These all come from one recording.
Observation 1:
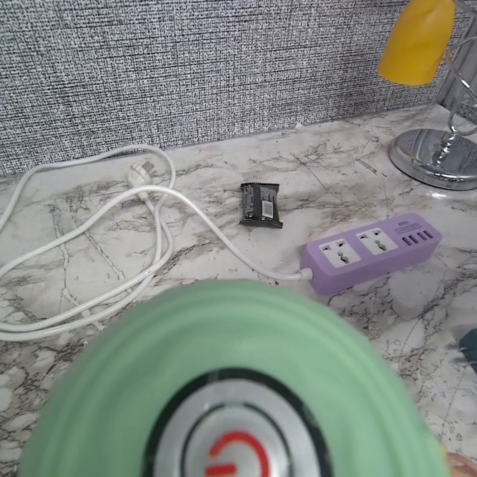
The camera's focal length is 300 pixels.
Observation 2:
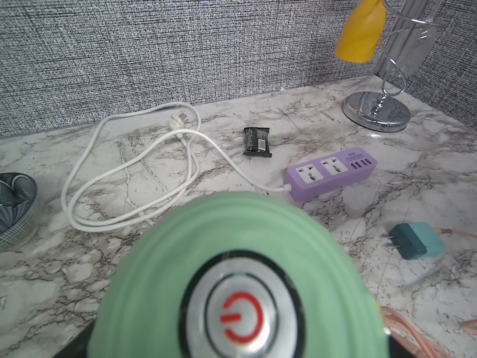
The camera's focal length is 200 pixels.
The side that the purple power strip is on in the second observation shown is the right.
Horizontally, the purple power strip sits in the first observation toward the right.
